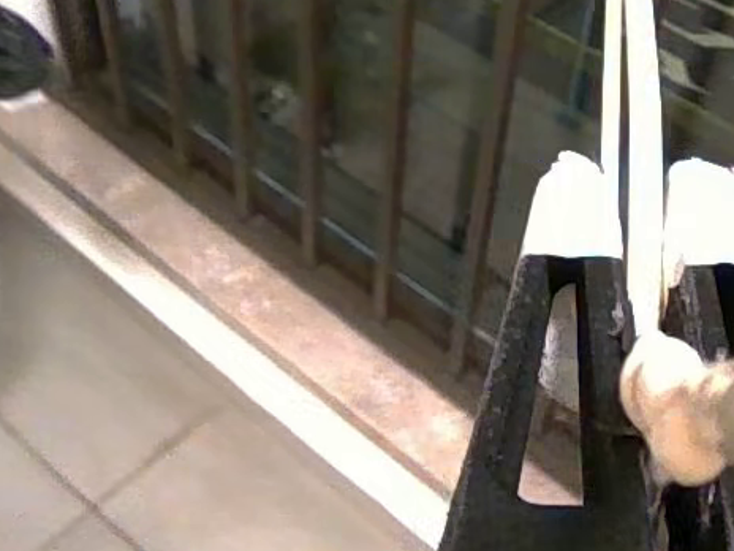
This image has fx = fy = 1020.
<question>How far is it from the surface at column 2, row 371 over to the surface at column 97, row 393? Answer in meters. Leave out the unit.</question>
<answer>0.16</answer>
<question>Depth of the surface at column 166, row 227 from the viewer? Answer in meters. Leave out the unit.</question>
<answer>1.60</answer>
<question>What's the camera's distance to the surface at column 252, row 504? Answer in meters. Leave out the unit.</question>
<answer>1.50</answer>
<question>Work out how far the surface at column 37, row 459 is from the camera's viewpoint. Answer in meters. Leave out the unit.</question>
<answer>1.58</answer>
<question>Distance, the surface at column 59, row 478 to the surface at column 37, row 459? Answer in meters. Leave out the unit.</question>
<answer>0.05</answer>
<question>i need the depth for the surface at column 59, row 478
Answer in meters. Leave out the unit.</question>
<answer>1.56</answer>
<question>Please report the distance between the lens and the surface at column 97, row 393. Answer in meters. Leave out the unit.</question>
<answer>1.64</answer>
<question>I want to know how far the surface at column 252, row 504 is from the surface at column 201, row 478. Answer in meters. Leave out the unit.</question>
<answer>0.09</answer>
